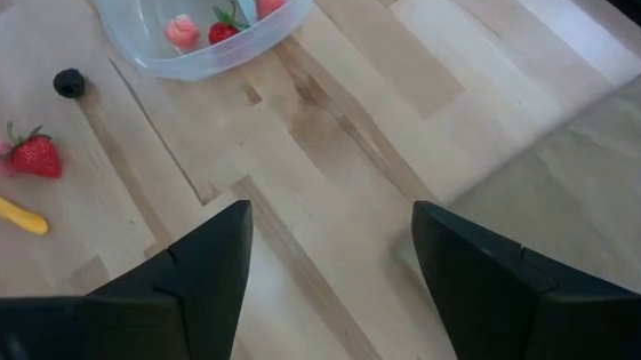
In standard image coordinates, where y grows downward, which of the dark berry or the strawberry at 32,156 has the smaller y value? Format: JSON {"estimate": "the dark berry"}
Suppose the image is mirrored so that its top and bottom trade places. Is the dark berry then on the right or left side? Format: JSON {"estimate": "left"}
